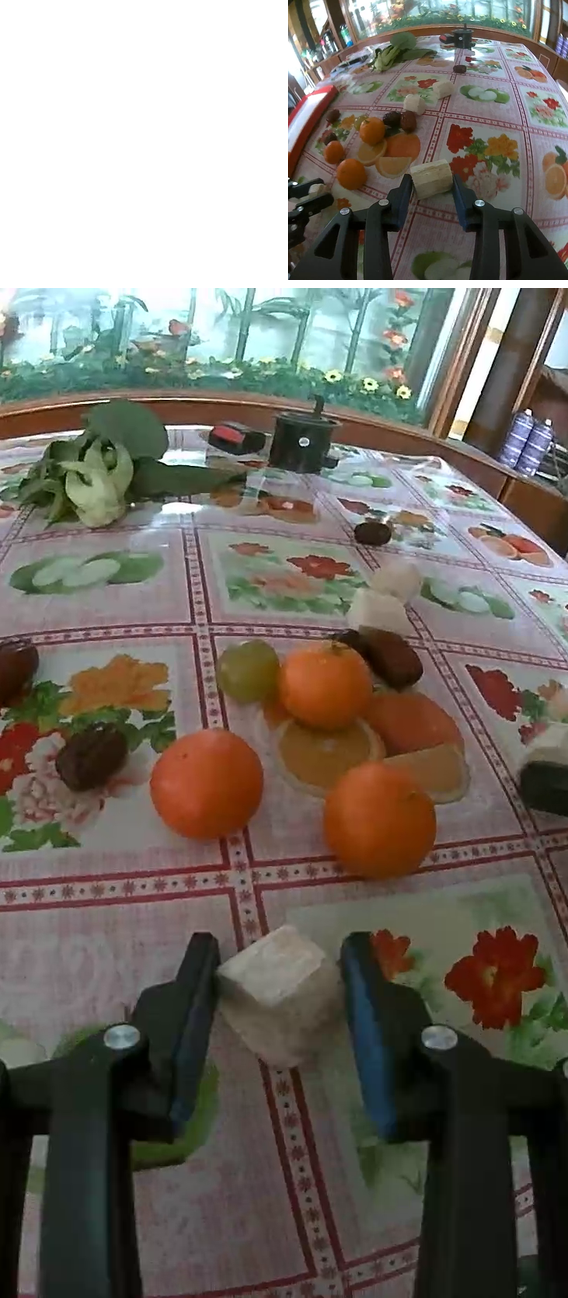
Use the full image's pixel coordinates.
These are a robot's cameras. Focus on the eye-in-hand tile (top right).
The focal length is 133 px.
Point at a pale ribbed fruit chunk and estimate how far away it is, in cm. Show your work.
Location: (431, 178)
Endpoints: (413, 184), (451, 173)
Apparent size = sqrt((451 - 413)^2 + (184 - 173)^2) = 40 px
Real size: about 3.4 cm
Depth = focal length * real size / apparent size = 133 * 3.4 / 40 = 11.3 cm
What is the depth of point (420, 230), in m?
0.107
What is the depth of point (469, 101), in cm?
18.7
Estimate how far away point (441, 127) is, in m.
0.168
